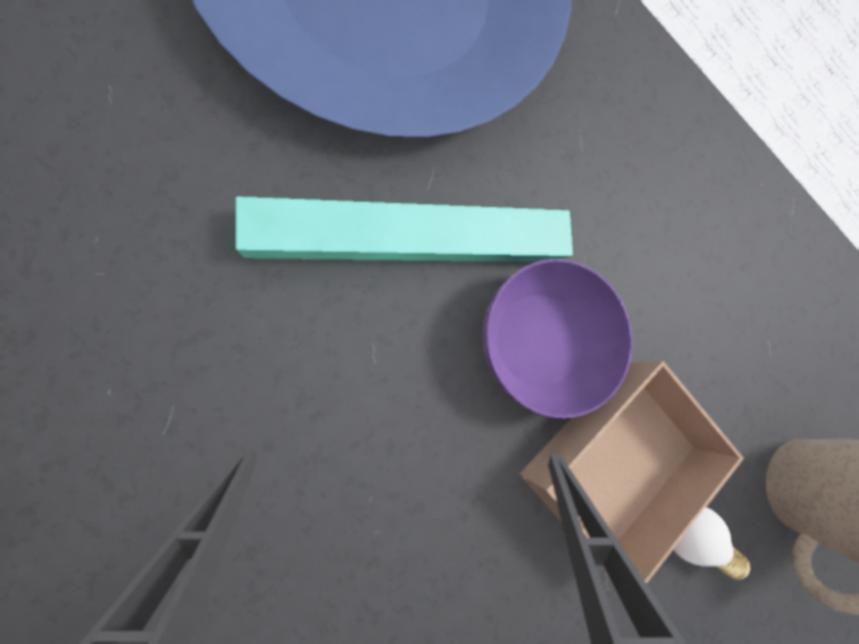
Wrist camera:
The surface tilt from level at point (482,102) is 25 degrees.
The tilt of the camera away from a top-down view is 14 degrees.
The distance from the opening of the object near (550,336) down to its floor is 0.029m.
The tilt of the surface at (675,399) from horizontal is 90 degrees.
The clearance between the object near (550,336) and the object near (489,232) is 0.008m.
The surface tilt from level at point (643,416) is 0 degrees.
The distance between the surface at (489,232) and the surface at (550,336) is 0.082m.
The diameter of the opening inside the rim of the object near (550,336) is 0.093m.
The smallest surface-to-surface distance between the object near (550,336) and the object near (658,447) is 0.006m.
